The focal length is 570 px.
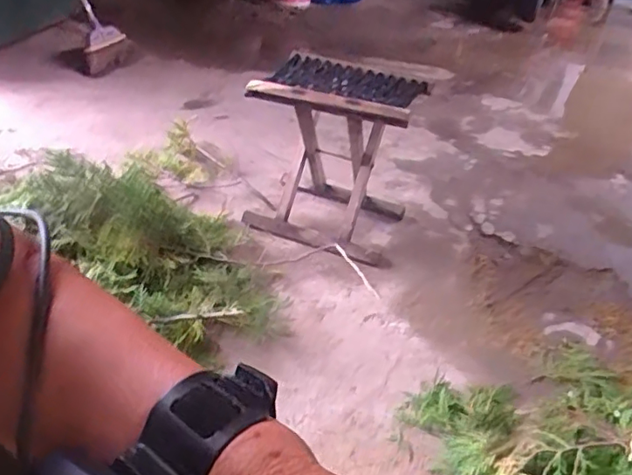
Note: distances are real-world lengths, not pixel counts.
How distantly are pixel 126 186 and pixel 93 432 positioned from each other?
788 millimetres

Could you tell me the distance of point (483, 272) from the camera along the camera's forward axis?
1.237 meters

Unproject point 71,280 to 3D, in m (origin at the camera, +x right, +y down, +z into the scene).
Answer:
(-0.119, 0.021, 0.276)

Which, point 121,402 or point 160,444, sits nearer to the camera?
point 160,444

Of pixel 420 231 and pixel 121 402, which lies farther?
pixel 420 231

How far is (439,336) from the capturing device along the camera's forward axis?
3.391ft

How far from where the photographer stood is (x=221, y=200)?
1.253 meters

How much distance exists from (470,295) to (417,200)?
388 millimetres

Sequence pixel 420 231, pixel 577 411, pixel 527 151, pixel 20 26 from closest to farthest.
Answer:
pixel 577 411
pixel 420 231
pixel 20 26
pixel 527 151

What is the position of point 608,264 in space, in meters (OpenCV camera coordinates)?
(0.684, 0.062, 1.325)

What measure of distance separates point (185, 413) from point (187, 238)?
0.836 metres

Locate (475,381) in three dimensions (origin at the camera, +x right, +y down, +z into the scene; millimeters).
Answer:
(260, 234, 925)

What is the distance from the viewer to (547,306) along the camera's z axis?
1.127m

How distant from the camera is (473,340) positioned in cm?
102.7

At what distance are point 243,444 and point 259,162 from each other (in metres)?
1.344

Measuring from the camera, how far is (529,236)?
1.359 meters

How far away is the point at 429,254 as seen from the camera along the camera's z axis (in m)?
1.249

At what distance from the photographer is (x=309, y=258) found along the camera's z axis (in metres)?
1.157

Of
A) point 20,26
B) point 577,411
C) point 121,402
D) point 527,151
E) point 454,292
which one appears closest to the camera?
point 121,402

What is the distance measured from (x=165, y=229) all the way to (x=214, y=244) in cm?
9.2

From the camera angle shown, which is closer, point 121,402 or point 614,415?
point 121,402

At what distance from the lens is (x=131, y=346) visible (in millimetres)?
250

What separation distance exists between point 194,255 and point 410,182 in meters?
0.713
